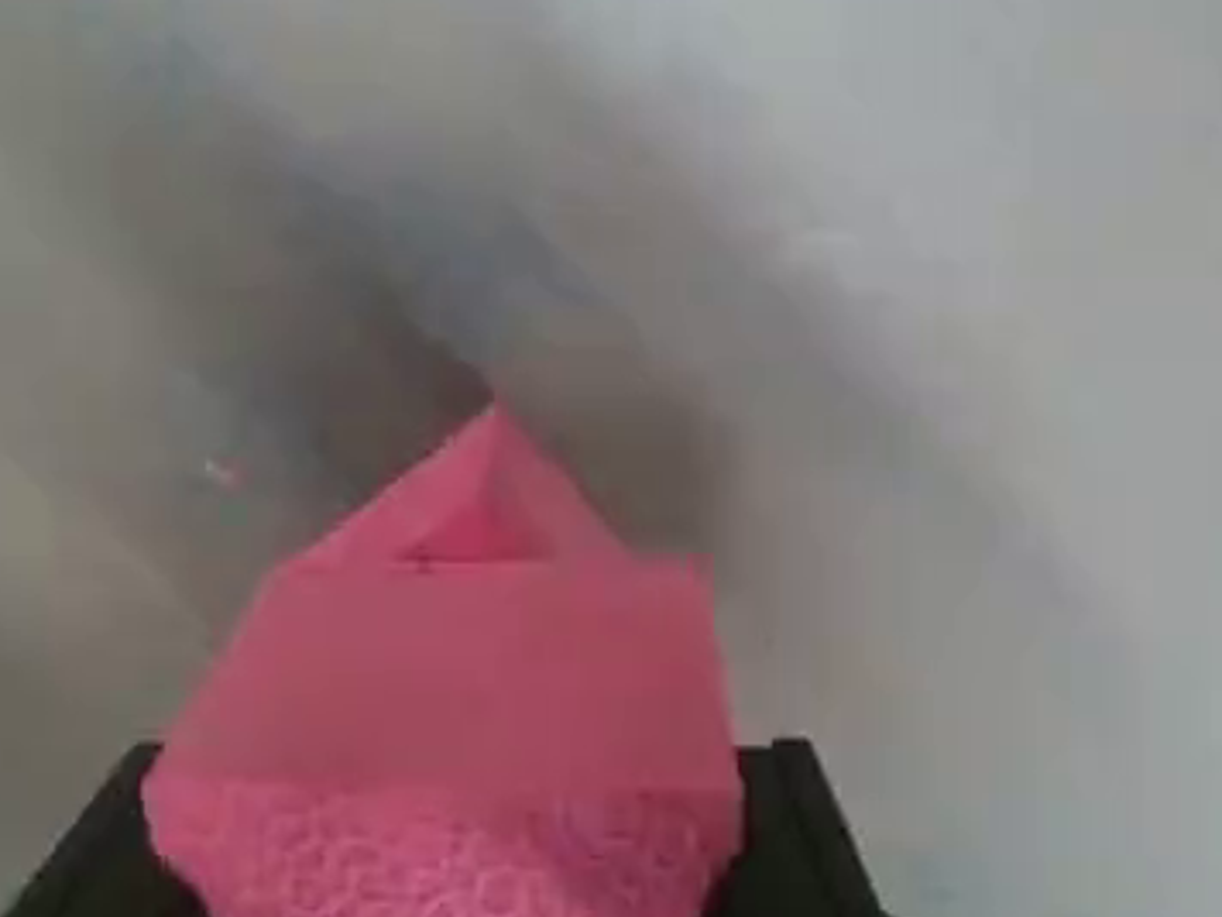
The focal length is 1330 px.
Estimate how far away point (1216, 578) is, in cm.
25.5
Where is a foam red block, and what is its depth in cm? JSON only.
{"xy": [362, 805], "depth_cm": 11.5}
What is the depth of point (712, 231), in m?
0.24
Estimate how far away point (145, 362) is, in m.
0.25
